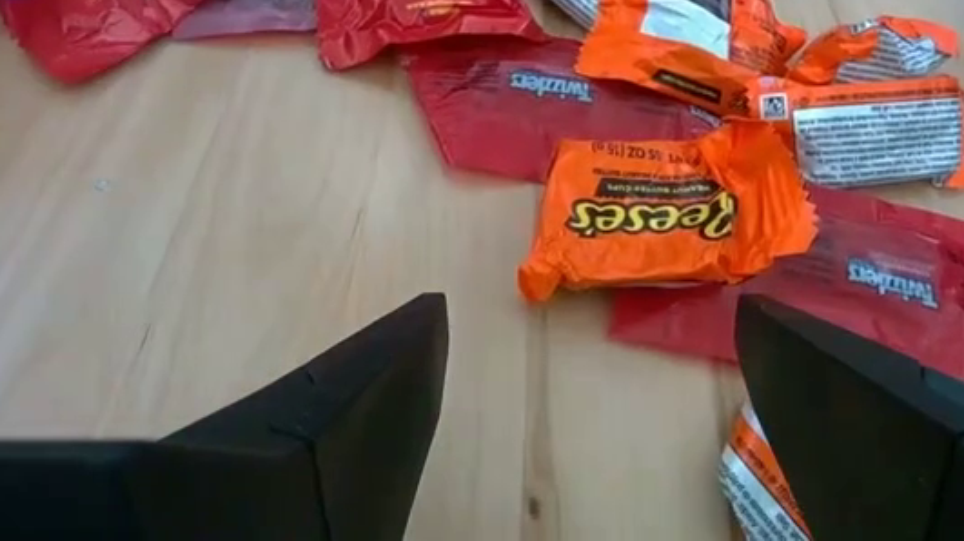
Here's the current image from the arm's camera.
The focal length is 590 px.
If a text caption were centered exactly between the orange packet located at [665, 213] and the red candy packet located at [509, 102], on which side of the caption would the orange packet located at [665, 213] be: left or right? Right
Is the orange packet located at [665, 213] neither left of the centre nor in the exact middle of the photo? Yes
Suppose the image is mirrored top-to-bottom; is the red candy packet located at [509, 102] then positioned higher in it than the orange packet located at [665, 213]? No
